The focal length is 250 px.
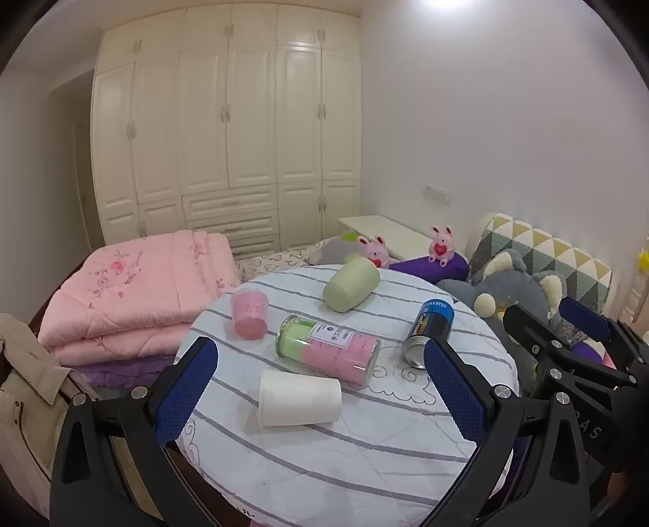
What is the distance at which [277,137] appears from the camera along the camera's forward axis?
180.5cm

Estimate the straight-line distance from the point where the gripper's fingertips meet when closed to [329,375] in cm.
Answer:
21.0

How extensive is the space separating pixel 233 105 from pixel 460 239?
1868 mm

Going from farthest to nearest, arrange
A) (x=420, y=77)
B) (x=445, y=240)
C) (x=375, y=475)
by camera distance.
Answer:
(x=420, y=77)
(x=445, y=240)
(x=375, y=475)

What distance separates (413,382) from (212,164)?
1.95 m

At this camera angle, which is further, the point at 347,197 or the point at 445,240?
the point at 347,197

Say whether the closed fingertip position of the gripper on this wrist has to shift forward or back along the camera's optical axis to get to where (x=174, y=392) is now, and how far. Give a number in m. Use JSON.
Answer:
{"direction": "back", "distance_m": 0.061}

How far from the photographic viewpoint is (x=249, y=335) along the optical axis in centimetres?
38.0

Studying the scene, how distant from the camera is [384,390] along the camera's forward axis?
294 millimetres

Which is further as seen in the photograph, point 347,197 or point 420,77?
point 347,197

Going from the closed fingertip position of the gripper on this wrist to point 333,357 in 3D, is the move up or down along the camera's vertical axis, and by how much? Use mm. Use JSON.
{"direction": "down", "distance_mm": 77}

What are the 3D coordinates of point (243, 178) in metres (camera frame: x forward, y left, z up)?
(1.851, 0.604, 0.701)

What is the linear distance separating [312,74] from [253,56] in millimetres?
527

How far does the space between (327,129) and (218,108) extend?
36.61 inches

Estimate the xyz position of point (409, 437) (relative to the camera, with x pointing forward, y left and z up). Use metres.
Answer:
(0.225, -0.103, -0.197)

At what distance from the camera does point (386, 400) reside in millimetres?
279

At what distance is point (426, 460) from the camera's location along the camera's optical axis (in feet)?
0.62

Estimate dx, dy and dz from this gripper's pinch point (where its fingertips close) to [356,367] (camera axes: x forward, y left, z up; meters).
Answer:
(0.152, -0.045, -0.087)

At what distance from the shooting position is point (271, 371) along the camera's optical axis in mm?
250

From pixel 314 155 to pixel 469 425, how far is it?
7.092 ft

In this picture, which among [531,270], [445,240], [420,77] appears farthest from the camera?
[420,77]

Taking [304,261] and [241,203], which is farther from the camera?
[241,203]

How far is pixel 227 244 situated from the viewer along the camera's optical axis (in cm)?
149.1

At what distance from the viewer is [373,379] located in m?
0.31

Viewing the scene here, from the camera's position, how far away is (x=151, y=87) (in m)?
1.22

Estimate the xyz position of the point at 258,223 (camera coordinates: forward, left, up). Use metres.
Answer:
(2.036, 0.511, 0.362)

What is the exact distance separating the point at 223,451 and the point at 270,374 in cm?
11.2
